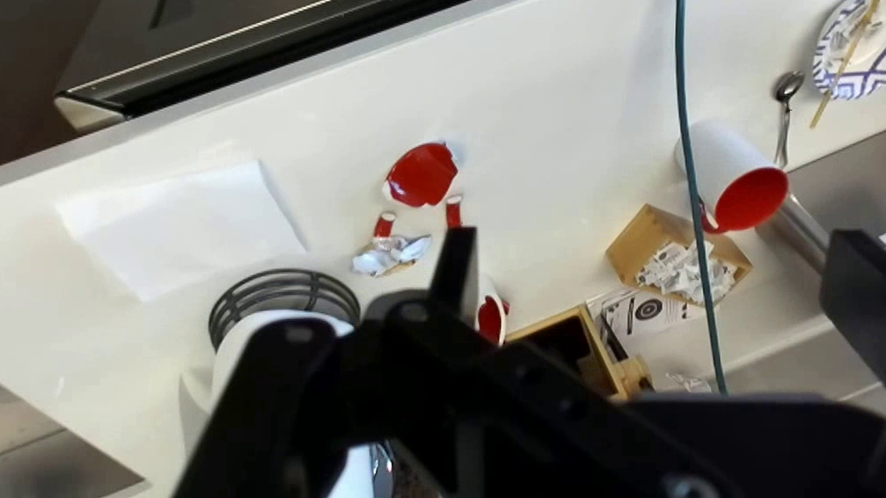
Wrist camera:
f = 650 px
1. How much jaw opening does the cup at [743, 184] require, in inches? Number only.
3.2
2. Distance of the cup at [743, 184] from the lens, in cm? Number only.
70.9
